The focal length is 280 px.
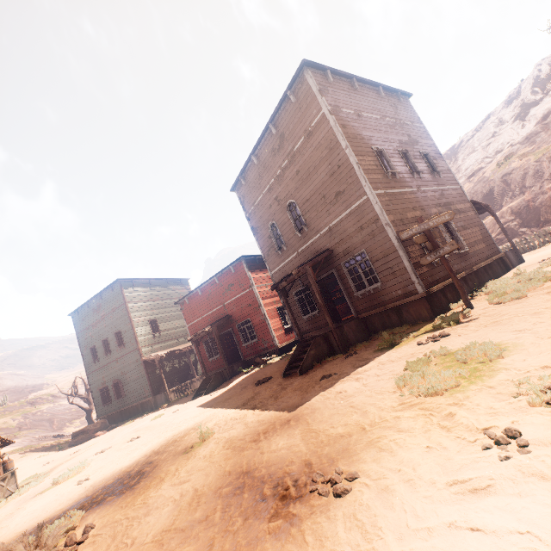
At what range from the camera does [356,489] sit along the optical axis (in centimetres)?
274

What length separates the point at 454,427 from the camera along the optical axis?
3062mm

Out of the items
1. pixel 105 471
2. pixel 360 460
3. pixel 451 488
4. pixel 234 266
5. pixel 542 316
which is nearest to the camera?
pixel 451 488

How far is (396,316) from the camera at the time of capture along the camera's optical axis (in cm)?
1050

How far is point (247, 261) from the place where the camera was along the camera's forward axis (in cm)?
1830

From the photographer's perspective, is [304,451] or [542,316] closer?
[304,451]

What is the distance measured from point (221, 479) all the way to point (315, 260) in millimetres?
8516

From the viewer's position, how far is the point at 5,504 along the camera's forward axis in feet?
29.6

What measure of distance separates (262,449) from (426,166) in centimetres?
1432

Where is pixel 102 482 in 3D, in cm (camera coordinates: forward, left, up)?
(665, 417, -500)

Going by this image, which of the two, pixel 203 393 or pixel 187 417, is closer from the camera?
pixel 187 417

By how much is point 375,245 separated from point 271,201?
6.67 m

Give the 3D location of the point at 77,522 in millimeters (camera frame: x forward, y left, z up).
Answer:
(4617, 3326, -4134)

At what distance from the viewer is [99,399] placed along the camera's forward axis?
2495 cm

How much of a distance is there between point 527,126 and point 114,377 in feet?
179

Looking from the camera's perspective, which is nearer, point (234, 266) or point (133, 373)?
point (234, 266)

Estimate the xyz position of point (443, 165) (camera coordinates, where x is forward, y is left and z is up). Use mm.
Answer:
(14625, -8935, 5827)

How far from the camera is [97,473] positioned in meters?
7.82

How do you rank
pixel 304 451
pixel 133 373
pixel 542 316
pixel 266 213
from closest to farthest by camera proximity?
pixel 304 451 < pixel 542 316 < pixel 266 213 < pixel 133 373

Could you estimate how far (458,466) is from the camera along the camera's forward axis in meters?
2.52

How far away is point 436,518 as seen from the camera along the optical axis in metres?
2.05

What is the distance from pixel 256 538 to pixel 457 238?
13171 millimetres

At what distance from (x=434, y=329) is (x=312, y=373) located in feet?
13.0
